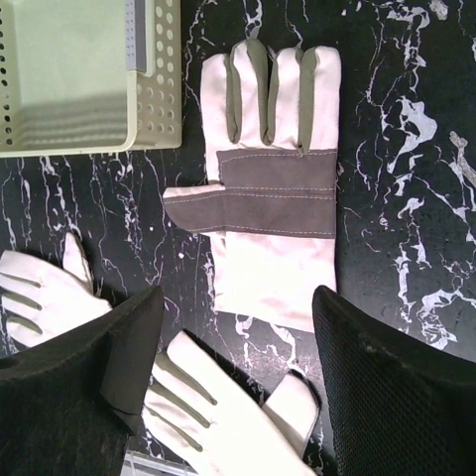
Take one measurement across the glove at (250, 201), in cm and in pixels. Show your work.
True size ≈ 25.1 cm
Edge pixels: (247, 315), (255, 40)
Apparent size = √((255 - 247)² + (315 - 40)²) = 275 px
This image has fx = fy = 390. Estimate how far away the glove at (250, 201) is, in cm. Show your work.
Distance = focal length · true size / apparent size = 390 · 25.1 / 275 = 35.6 cm
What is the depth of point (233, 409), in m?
0.405
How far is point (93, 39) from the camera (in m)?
0.437
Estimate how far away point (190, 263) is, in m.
0.420
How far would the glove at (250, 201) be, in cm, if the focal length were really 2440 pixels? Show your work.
Distance = focal length · true size / apparent size = 2440 · 25.1 / 275 = 222.7 cm
